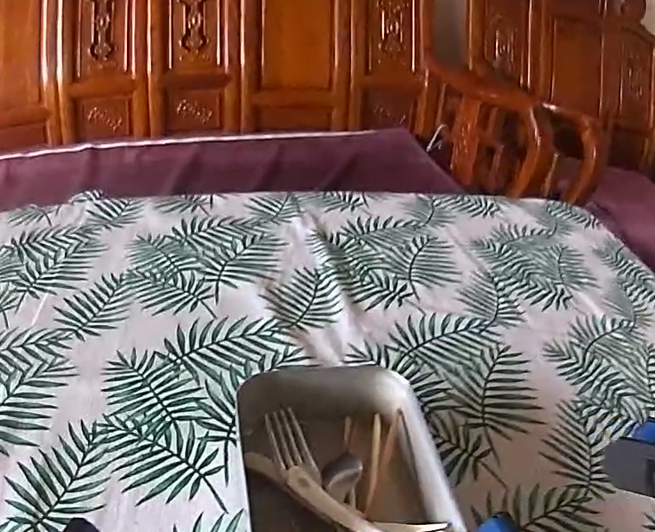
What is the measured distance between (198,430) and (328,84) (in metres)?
1.10

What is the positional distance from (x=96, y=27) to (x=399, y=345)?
111.5cm

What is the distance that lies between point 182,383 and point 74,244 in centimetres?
27.7

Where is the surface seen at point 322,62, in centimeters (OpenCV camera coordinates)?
(-0.7, -50.9, 129.7)

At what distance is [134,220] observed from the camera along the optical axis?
2.127 ft

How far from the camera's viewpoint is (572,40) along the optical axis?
1.39 meters

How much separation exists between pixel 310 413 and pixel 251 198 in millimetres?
391

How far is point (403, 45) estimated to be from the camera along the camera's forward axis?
132.5 centimetres

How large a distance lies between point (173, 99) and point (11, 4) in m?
0.50

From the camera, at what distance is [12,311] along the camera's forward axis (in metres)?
0.48

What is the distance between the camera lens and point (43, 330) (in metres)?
0.46

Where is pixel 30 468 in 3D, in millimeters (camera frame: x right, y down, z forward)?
(-213, 137, 330)

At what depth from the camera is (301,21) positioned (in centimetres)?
125.6

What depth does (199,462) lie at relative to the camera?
14.04 inches

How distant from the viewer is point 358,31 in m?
1.29

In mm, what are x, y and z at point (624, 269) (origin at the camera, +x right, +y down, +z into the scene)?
(420, -13, 699)

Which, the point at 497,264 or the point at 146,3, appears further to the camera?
the point at 146,3

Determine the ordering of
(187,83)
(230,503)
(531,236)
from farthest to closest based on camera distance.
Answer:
(187,83) → (531,236) → (230,503)

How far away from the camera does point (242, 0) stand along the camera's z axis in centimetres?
120.8

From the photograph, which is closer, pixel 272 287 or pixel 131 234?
pixel 272 287

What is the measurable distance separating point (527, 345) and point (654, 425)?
34.8cm

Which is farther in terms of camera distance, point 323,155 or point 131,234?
point 323,155

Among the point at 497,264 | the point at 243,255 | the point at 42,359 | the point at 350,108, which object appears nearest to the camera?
the point at 42,359
